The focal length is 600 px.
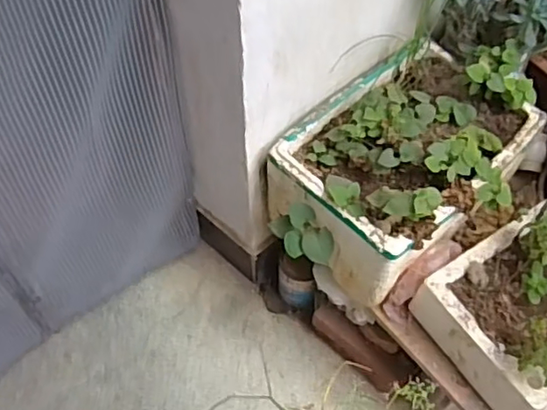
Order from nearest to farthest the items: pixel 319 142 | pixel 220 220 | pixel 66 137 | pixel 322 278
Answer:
pixel 66 137, pixel 319 142, pixel 322 278, pixel 220 220

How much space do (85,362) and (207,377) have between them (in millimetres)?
297

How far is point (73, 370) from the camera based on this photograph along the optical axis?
4.569ft

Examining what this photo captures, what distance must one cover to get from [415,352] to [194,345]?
0.536 m

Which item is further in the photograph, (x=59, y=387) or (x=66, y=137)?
(x=59, y=387)

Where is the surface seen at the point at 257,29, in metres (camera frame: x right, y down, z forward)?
(-0.024, -0.267, 0.897)

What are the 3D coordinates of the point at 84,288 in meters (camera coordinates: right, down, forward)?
(-0.450, 0.200, 1.395)

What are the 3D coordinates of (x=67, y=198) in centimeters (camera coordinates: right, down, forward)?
(-39.7, -1.3, 112.8)

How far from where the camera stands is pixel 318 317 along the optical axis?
138.3 centimetres

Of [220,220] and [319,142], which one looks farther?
[220,220]

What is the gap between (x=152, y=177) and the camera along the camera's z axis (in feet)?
4.079

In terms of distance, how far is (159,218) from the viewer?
138.0 centimetres

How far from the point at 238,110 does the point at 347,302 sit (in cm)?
48.9

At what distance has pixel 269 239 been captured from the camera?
137.3cm

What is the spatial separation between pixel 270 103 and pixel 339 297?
0.458m

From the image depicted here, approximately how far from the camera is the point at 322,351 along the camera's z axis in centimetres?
141.6

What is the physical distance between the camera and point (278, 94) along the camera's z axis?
106.6 centimetres

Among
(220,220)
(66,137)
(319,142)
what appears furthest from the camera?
(220,220)

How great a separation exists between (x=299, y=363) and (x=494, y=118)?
0.691 metres

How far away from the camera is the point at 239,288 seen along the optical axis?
150.1 cm

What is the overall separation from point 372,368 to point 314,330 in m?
0.171

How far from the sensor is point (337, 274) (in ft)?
3.863
